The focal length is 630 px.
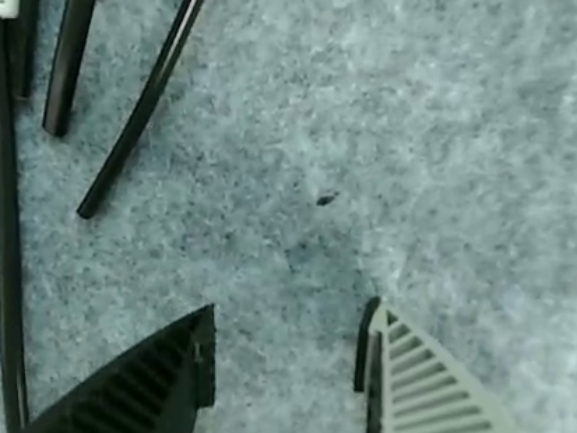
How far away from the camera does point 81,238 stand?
0.127 m

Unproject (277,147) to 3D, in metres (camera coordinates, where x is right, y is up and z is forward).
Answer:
(-0.002, 0.013, 0.121)

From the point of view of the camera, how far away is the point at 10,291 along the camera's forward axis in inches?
4.99

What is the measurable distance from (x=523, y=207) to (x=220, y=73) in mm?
60

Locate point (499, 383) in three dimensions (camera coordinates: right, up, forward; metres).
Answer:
(0.039, -0.031, 0.124)

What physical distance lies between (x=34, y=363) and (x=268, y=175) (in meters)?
0.065

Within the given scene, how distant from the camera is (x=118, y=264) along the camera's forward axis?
12.7 cm

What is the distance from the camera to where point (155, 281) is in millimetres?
126

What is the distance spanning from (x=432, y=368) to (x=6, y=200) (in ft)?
0.286

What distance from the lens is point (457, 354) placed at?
0.404 feet

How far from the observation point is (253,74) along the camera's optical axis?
120 millimetres

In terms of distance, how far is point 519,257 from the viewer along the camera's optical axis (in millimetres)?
120

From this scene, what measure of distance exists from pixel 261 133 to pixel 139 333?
4.8 centimetres

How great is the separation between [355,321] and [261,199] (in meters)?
0.030

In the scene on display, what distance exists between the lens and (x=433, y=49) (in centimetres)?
11.7

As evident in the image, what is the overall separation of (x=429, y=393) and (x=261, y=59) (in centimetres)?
6.5

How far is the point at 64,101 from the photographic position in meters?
0.119

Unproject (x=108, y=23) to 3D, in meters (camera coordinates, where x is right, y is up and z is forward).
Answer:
(-0.035, 0.038, 0.122)
